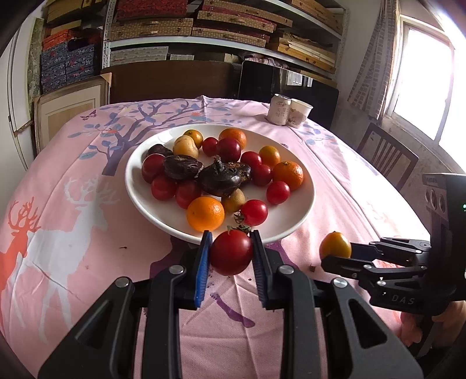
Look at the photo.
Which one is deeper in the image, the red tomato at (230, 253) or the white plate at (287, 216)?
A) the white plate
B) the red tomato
A) the white plate
